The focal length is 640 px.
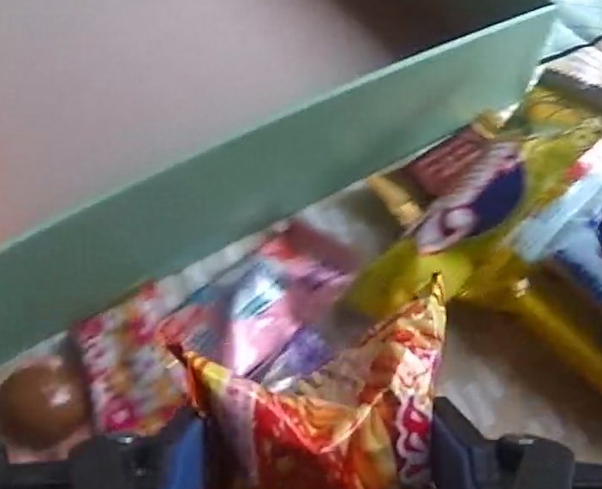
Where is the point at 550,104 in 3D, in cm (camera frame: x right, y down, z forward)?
(9.0, -5.1, 21.6)

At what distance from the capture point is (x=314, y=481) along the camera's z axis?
123 millimetres

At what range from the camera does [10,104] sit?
268 mm

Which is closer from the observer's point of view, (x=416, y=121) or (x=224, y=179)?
(x=224, y=179)

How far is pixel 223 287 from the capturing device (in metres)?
0.218

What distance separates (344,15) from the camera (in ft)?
1.011

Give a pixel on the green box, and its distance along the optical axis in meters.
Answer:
[173, 213], 0.199 meters

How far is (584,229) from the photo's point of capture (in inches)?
7.93

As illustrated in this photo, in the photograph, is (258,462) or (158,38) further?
(158,38)

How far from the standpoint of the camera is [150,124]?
0.264m

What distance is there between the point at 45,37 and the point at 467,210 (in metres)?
0.225

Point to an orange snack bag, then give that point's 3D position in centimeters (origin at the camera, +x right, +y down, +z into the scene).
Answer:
[324,462], at (0.4, 4.3, 12.1)

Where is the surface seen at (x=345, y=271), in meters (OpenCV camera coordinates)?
(0.015, 0.009, 0.218)

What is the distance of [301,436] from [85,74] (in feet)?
0.720

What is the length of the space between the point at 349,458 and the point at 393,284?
88 mm

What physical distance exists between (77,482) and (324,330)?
133 mm

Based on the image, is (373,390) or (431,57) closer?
(373,390)

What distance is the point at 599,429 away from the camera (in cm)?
20.2

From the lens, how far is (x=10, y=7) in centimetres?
30.7
